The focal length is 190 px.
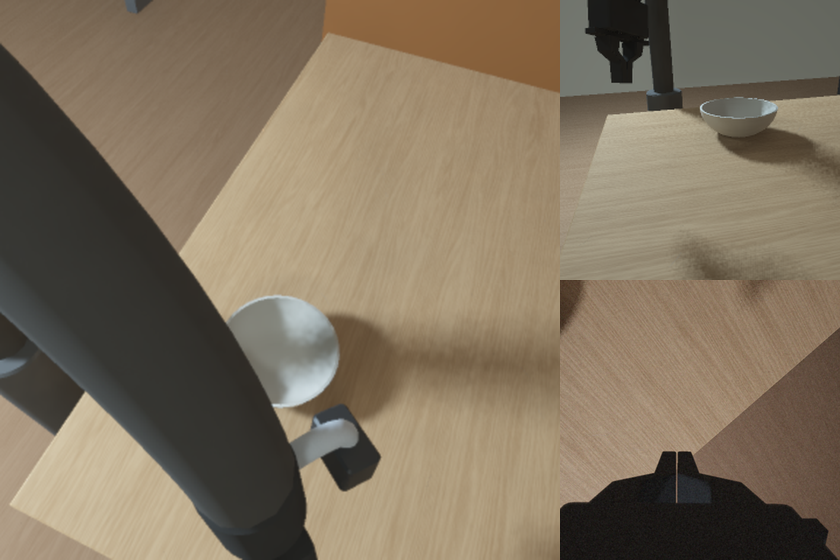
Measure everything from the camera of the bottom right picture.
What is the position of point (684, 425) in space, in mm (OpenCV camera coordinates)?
(-21, 7, 221)

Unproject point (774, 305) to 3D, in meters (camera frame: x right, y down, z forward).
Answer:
(0.084, -0.134, 0.234)

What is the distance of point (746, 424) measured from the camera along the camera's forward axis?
48.29 inches

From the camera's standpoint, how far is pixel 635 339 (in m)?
0.187

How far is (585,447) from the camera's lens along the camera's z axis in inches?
7.37

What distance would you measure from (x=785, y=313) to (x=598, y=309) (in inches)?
8.40

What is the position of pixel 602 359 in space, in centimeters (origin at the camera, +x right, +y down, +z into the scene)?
(-10.1, -6.2, 18.0)

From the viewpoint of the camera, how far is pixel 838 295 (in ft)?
0.856

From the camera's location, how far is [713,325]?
21.3cm

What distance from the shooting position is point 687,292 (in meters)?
0.198

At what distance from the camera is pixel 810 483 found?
4.882 ft

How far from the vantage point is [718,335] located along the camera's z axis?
0.712ft

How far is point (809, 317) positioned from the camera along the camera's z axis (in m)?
0.252
